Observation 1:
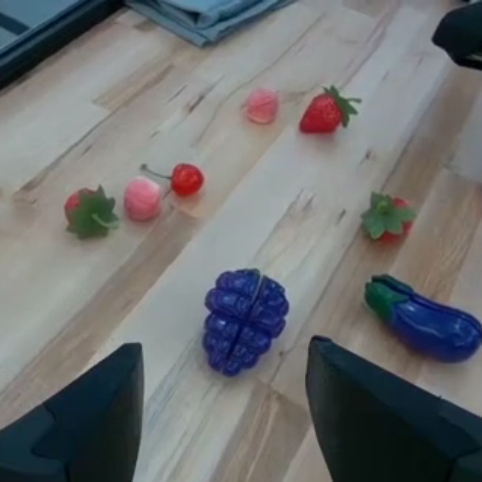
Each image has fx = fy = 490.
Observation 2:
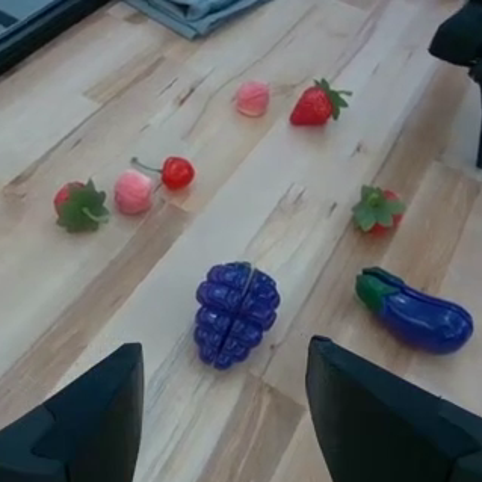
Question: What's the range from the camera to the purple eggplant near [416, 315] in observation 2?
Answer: I'd estimate 30.3cm.

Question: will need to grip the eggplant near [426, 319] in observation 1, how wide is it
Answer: Roughly 3.2cm.

